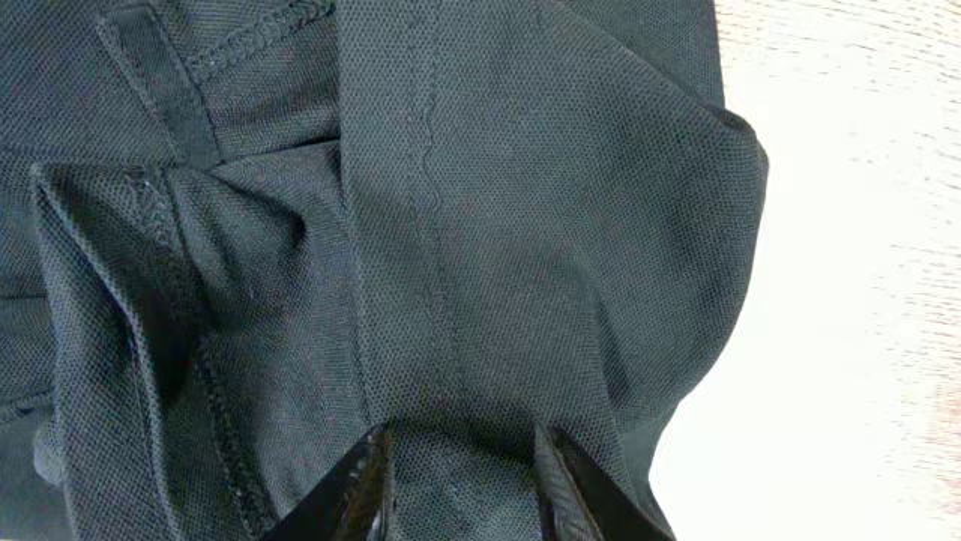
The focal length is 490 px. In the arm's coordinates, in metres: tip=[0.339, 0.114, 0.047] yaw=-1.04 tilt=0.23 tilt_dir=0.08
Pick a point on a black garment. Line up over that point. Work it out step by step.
Black garment: at (376, 211)
Where the gripper would land: (471, 428)
Gap right in the picture: about -0.019 m
Gap up in the picture: about 0.045 m
Picture right, in the arm's axes = (cos(yaw), sin(yaw)) = (cos(-1.04), sin(-1.04)) = (0.506, -0.862)
Picture up, in the arm's axes = (-sin(yaw), cos(yaw)) = (0.862, 0.506)
Move = gap right * picture right + gap up * picture up = -0.019 * (0.506, -0.862) + 0.045 * (0.862, 0.506) = (0.029, 0.039) m
Target = tip + move = (0.339, 0.114) + (0.029, 0.039) = (0.368, 0.153) m
Length of the move = sqrt(0.029^2 + 0.039^2) = 0.049 m
Already lined up (within 0.02 m)? 0.049 >= 0.02, so no
